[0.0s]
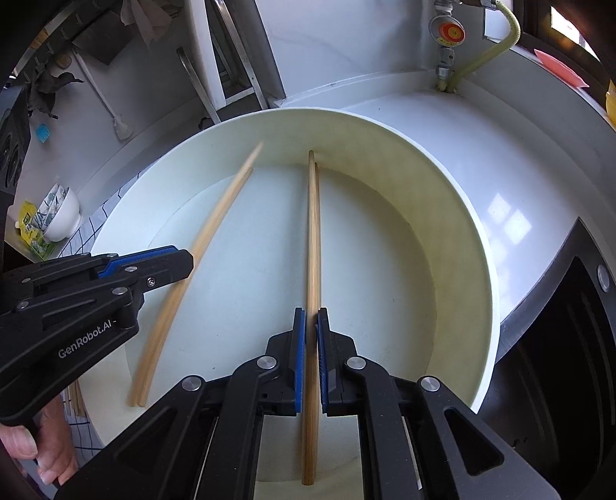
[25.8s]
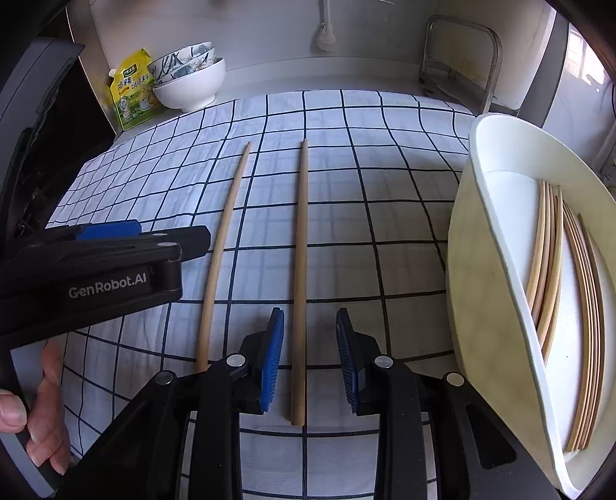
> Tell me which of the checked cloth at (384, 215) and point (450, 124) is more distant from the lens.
point (450, 124)
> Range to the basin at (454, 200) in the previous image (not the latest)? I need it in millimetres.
103 millimetres
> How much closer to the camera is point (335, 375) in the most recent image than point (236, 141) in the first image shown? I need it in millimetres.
75 millimetres
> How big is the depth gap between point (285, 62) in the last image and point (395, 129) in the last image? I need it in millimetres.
104 millimetres
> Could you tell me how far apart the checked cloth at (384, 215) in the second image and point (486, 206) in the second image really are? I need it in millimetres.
104 millimetres
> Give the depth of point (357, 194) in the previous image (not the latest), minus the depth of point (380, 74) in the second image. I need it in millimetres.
-163 millimetres
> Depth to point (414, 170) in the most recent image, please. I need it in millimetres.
189 millimetres
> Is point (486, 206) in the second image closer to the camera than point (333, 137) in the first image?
yep
